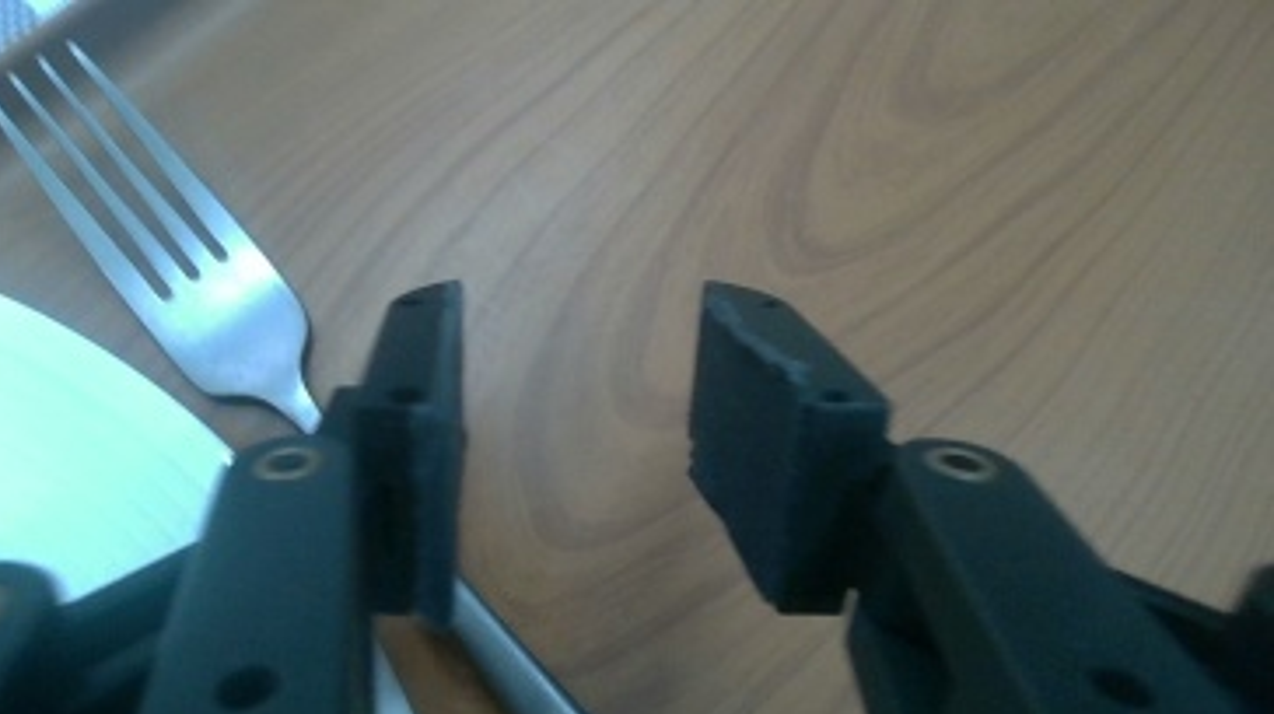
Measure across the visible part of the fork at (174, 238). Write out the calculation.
Actual size ~ 2.3 cm
Edges: (117, 287), (219, 201)
Size in the image = sqrt((219 - 117)**2 + (287 - 201)**2) = 133 px
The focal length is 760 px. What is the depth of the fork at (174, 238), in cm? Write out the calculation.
Depth = focal length * actual size / size in the image = 760 * 2.3 / 133 = 13.1 cm
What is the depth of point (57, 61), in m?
0.133
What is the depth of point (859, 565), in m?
0.085
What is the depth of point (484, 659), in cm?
12.5
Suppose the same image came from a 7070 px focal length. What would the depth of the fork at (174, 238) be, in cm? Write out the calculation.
Depth = focal length * actual size / size in the image = 7070 * 2.3 / 133 = 122.3 cm
